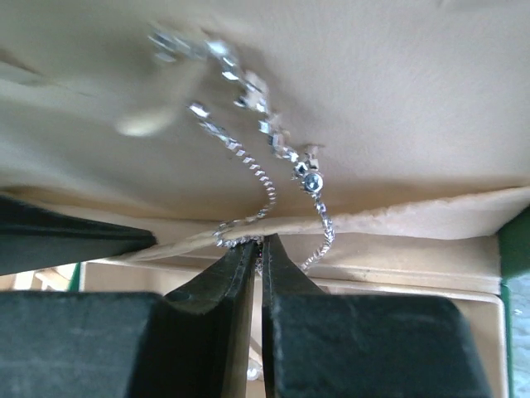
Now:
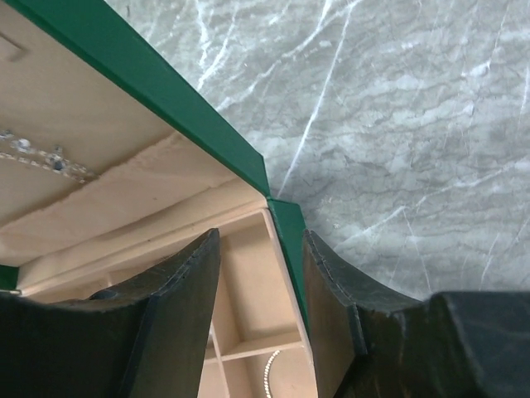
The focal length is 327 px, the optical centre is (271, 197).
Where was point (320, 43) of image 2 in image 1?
out of view
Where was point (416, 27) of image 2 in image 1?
out of view
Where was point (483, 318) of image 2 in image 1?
on the gripper
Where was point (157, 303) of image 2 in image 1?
on the gripper
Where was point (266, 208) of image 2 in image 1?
[499, 298]
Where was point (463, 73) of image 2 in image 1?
out of view
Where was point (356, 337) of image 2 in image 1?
on the gripper
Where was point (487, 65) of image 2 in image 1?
out of view
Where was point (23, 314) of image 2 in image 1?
on the gripper
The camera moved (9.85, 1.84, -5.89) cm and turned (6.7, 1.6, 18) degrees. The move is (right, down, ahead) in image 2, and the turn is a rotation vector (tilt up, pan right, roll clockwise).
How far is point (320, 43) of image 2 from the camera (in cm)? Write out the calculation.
In image 1: out of view, so can't triangulate
Depth by eye ≈ 24.6 cm
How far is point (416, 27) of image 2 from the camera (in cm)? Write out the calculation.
In image 1: out of view, so can't triangulate
Depth by eye ≈ 22.2 cm
